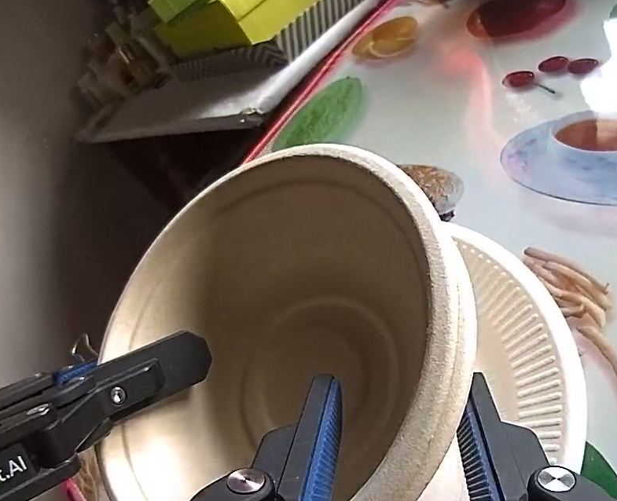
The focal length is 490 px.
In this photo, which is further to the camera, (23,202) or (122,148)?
(122,148)

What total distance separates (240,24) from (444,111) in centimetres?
31.9

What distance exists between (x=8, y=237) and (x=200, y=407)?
0.998m

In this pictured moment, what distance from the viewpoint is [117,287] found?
1.115m

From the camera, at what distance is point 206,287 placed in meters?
0.180

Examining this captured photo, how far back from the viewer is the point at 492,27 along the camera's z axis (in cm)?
31.9

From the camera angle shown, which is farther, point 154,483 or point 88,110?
point 88,110

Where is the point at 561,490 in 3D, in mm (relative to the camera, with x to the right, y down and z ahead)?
(41, 41, 67)

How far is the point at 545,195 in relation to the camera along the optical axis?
0.200 meters

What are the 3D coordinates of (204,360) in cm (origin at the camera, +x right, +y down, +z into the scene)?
(-3.7, 3.8, 16.6)

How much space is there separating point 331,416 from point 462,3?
392 millimetres

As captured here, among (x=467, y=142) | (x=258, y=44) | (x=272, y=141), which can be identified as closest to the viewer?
(x=467, y=142)

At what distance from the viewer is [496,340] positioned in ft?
0.512

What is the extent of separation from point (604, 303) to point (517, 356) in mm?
42

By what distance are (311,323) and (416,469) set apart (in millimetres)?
91

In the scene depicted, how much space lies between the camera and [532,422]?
0.132 meters

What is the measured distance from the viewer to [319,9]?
0.499 m

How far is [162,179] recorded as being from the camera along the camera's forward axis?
1.090 m

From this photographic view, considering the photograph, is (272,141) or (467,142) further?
(272,141)

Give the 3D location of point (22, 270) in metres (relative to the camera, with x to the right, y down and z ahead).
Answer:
(-0.656, 0.040, 0.964)

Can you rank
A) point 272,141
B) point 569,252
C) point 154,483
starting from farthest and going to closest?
point 272,141, point 569,252, point 154,483

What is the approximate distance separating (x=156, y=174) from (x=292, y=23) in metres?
0.690

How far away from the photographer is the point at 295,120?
38.1 cm
